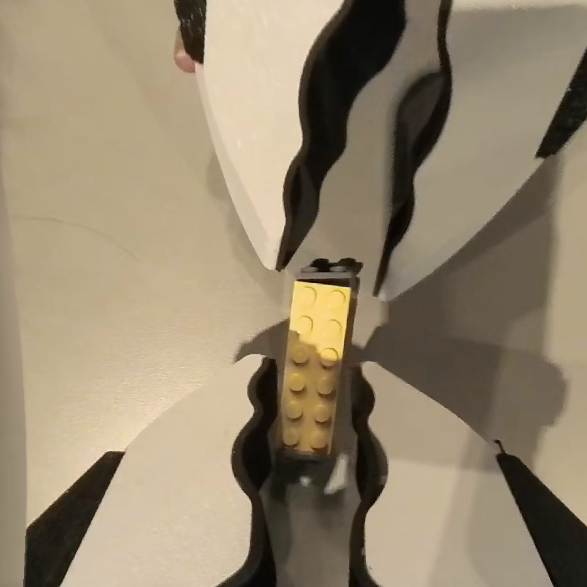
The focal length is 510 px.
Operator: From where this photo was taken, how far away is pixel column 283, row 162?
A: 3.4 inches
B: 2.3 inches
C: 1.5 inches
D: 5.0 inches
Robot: D: 5.0 inches
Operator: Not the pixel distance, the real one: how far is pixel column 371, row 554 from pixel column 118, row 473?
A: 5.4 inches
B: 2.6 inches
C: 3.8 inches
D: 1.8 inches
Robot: D: 1.8 inches
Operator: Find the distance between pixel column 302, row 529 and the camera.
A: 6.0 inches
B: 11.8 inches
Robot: A: 6.0 inches
